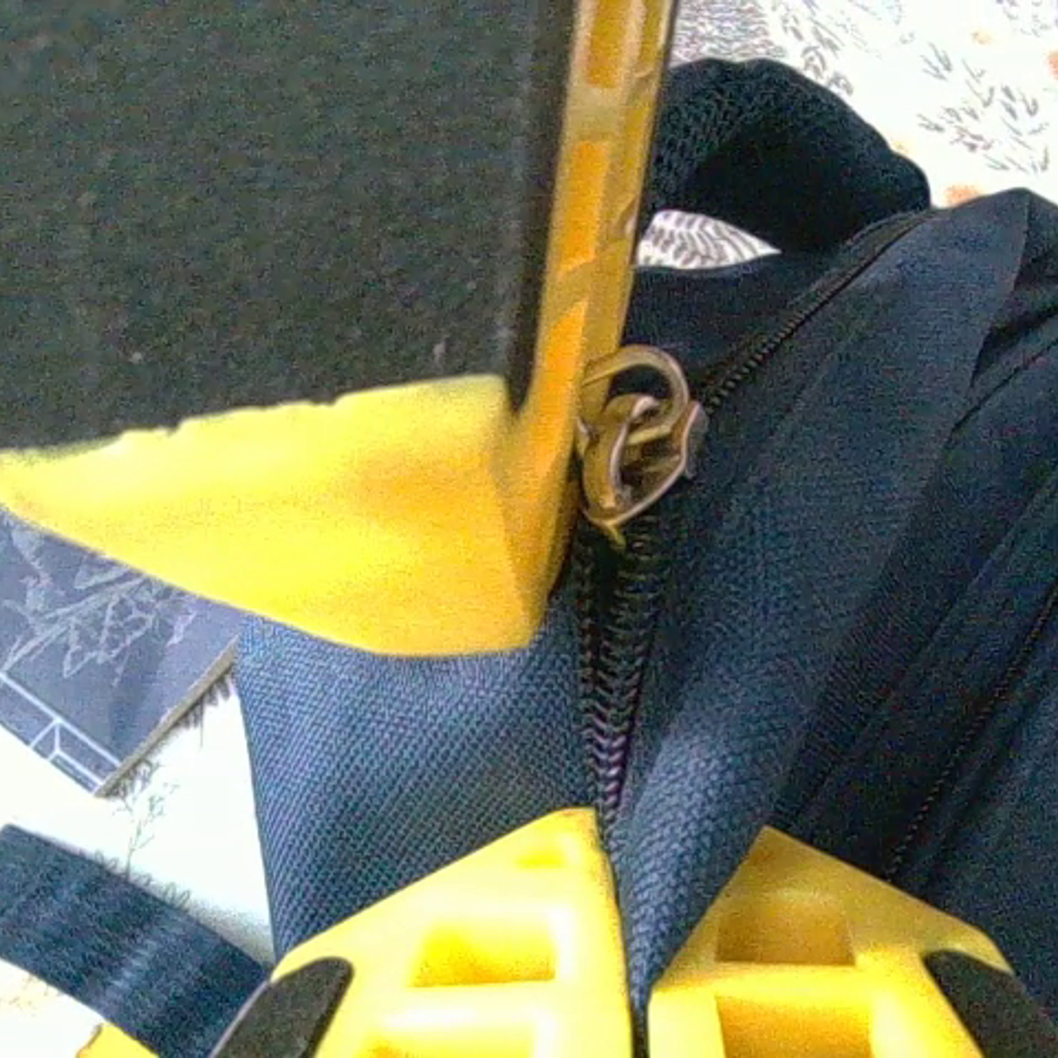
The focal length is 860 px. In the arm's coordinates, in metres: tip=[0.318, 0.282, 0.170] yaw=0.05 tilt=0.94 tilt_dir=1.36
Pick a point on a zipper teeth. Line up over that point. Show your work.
Zipper teeth: at (609, 660)
Where the gripper would land: (634, 856)
Error right in the picture ≈ -0.008 m
Error up in the picture ≈ 0.016 m
Picture right, in the arm's axes = (cos(yaw), sin(yaw)) = (cos(0.05), sin(0.05)) = (0.999, 0.050)
Picture up, in the arm's axes = (-sin(yaw), cos(yaw)) = (-0.050, 0.999)
Move = error right × picture right + error up × picture up = -0.008 × (0.999, 0.050) + 0.016 × (-0.050, 0.999) = (-0.009, 0.016) m
New position = tip + move = (0.318, 0.282) + (-0.009, 0.016) = (0.309, 0.298) m
Length of the move = √((-0.009)² + 0.016²) = 0.018 m
Lined up before moving (within 0.02 m)? 0.018 < 0.02, so yes
